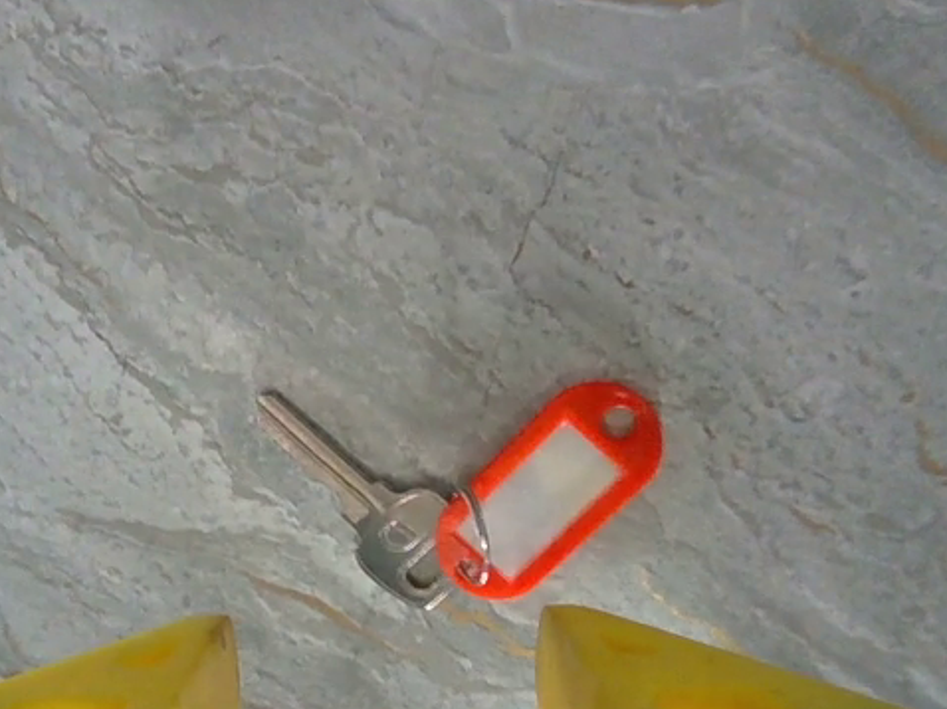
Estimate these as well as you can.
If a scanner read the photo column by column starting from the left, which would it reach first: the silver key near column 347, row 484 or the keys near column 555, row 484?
The silver key.
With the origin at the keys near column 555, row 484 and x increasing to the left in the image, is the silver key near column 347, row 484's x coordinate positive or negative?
Positive.
